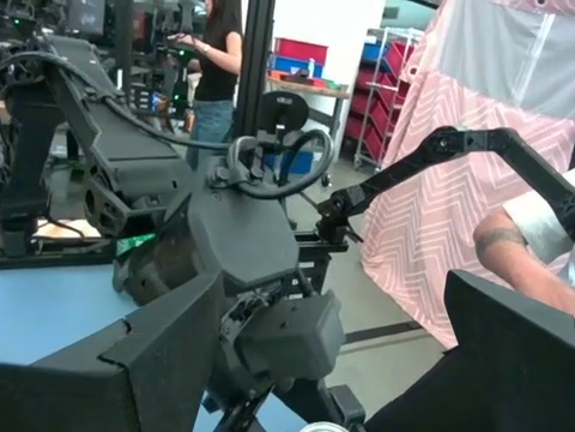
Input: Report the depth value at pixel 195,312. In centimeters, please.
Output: 8.5 centimeters.
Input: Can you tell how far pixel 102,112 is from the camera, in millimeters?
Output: Roughly 347 millimeters from the viewpoint.
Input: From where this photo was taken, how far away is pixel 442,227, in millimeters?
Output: It's 2089 millimeters away.
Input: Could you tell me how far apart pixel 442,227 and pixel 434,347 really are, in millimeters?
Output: My estimate is 651 millimeters.
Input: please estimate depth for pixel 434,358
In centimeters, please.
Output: The camera is 197.3 centimeters from pixel 434,358.
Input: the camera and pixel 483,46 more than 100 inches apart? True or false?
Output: false
